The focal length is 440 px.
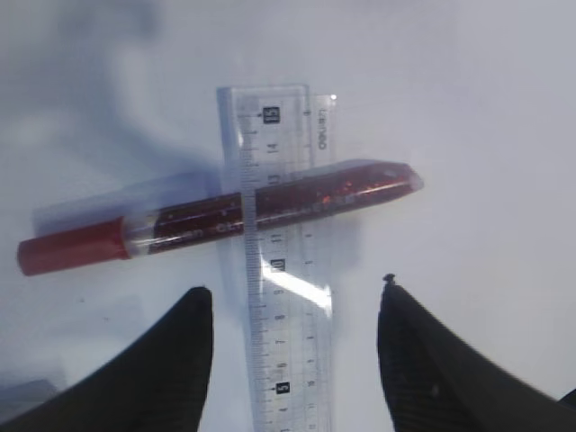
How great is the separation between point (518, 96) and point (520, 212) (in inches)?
1.63

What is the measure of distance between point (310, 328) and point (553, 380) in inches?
4.14

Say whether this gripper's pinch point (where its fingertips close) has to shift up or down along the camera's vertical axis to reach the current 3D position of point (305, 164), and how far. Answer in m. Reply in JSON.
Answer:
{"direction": "up", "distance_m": 0.044}

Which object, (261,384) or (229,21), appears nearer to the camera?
(229,21)

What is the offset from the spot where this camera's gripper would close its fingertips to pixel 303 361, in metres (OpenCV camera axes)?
(0.003, 0.026, 0.040)

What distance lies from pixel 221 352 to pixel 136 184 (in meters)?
0.07

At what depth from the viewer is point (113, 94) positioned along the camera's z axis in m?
0.14

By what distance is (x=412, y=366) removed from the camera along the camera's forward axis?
0.09 m

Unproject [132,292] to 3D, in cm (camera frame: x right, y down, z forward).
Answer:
(-5.3, 3.1, 15.3)

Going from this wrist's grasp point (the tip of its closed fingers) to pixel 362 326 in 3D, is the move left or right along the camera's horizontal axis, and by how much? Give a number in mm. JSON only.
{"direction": "right", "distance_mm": 25}

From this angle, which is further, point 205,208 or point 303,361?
point 303,361

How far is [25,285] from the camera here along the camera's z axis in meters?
0.15

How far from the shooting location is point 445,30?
14.4 centimetres

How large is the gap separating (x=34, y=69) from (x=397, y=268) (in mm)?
135

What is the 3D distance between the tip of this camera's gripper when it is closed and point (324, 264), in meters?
0.04

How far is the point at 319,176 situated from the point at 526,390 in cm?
8.6

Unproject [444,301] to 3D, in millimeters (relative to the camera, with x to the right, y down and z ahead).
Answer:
(58, 38, 167)

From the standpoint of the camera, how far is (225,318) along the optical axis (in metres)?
0.16

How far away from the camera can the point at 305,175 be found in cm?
14.2

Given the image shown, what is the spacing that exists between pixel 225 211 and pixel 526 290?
4.66 inches

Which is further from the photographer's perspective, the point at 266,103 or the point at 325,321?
the point at 325,321

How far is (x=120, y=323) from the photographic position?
0.15 m

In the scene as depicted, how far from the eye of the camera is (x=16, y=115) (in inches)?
5.36

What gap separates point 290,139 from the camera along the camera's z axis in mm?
138

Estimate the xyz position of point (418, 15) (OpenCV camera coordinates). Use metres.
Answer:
(0.041, -0.059, 0.142)
